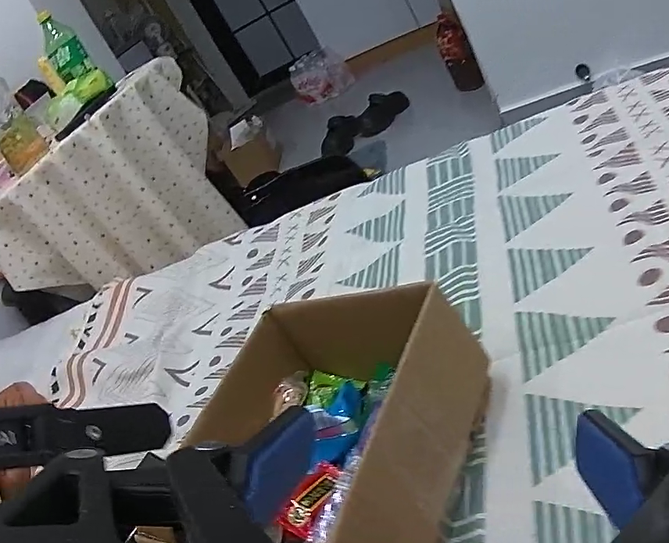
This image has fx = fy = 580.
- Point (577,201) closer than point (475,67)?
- Yes.
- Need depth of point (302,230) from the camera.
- 0.759 m.
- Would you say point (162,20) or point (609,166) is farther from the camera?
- Point (162,20).
